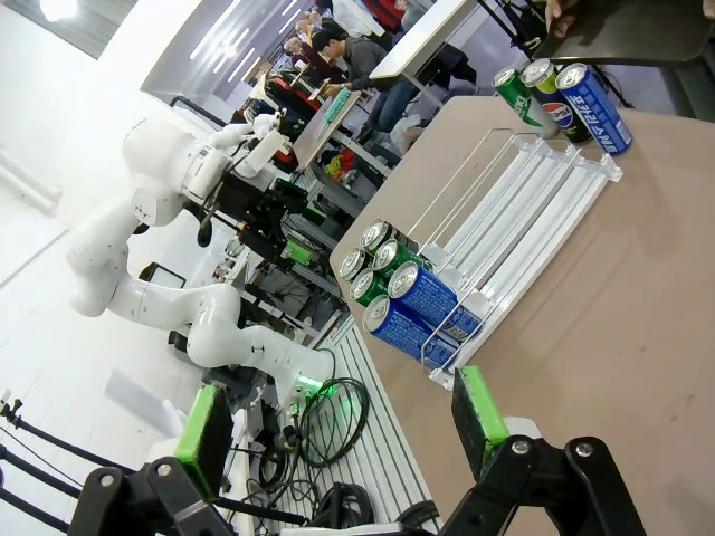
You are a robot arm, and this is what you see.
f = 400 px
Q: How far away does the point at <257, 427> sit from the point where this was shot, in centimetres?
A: 117.7 cm
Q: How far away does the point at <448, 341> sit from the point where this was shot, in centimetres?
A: 51.6 cm
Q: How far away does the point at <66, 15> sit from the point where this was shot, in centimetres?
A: 263.0 cm
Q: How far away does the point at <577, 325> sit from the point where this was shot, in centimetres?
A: 41.0 cm
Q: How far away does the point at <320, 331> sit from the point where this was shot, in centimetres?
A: 311.6 cm
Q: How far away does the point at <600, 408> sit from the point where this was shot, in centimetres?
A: 33.6 cm
